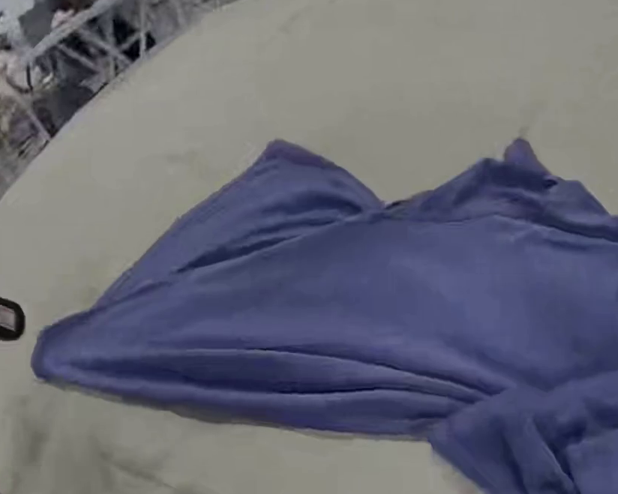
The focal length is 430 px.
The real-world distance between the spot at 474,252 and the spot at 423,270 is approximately 4.1 centimeters.
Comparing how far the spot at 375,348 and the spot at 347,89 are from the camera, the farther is the spot at 347,89.
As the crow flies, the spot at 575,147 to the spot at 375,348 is 26.7 centimeters.
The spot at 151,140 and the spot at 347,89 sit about 34.2 centimeters from each other.
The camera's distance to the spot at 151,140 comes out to 69.4 centimeters.
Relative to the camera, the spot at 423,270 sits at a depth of 30.3 centimeters.
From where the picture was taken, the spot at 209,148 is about 57.8 centimeters away.
